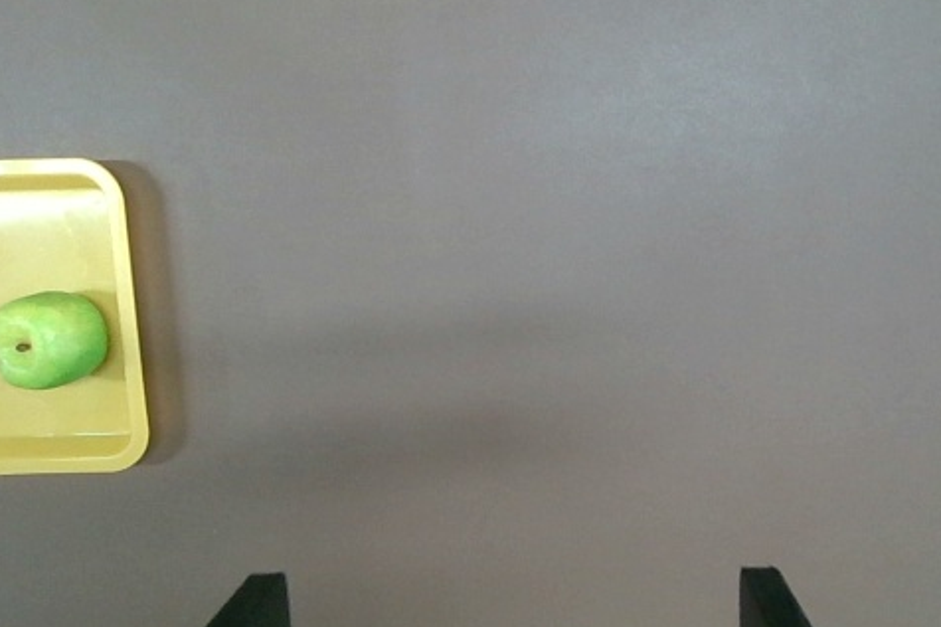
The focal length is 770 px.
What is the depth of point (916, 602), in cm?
68.2
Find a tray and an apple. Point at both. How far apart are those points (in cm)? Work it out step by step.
Tray: pixel (18, 228), depth ≈ 64.4 cm
Apple: pixel (50, 337), depth ≈ 59.7 cm
Offset in the image plane ≈ 10.8 cm
Depth offset = 64.4 − 59.7 = 4.7 cm
Total distance = √(offset in the image plane² + depth offset²) = √(10.8² + 4.7²) = 11.8 cm
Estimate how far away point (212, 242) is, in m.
0.644
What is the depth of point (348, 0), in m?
0.611
